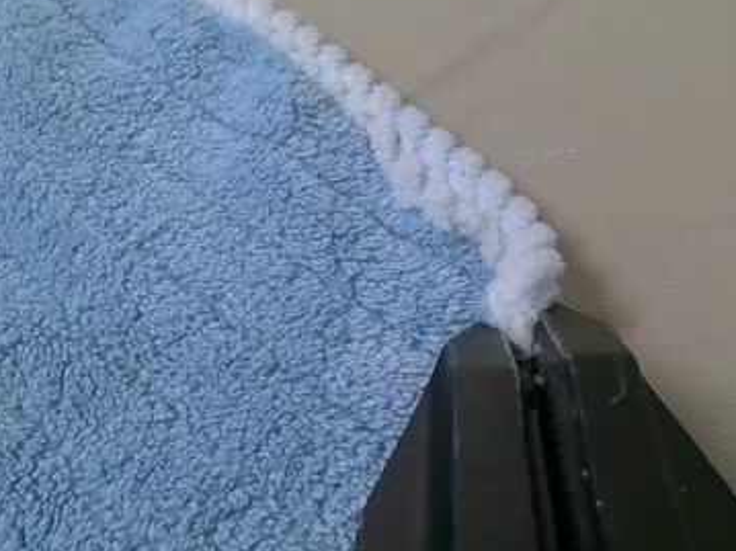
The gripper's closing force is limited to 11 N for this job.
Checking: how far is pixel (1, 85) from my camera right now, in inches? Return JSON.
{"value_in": 5.4}
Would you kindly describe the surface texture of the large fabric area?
Fluffy, with short looped pile
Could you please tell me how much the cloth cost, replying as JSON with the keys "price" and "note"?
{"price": null, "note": "I'm sorry, the price can't be told from the photo."}
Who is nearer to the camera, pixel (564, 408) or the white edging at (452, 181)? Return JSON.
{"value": "pixel (564, 408)"}
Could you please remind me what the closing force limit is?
11 N
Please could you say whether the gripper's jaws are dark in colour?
Yes, they are.
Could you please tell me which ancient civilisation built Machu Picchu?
Machu Picchu was built by the Inca civilisation.
